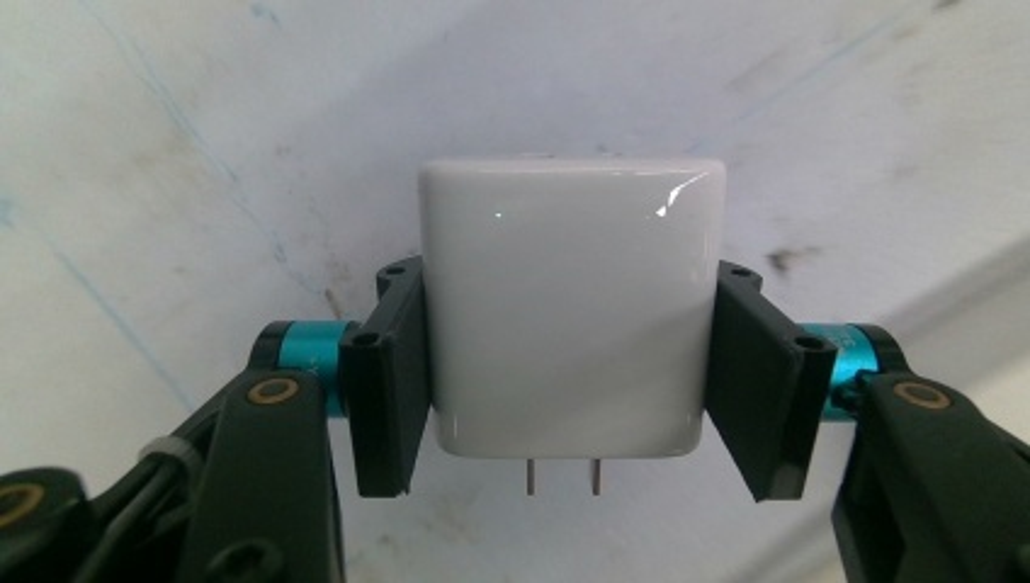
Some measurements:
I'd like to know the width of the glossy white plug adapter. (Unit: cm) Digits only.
4.9
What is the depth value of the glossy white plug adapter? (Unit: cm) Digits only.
8.7
